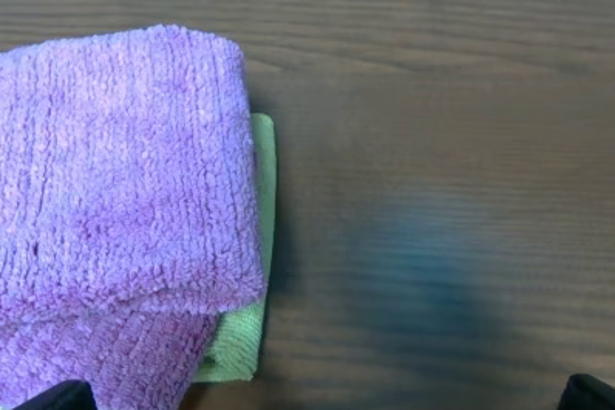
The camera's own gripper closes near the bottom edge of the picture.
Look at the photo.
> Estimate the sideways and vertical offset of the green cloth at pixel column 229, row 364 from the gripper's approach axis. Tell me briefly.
Move 32 mm to the left and 57 mm down.
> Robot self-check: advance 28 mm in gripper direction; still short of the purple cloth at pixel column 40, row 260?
yes
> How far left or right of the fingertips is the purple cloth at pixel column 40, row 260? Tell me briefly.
Approximately 84 mm to the left.
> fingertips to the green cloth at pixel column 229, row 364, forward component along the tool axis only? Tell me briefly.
74 mm more.
